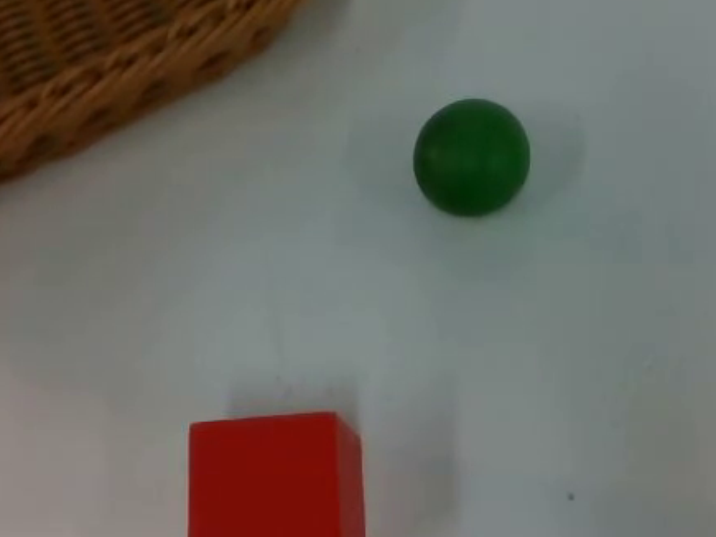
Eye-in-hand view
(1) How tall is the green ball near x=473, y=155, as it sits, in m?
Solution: 0.039
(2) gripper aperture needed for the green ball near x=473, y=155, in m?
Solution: 0.042
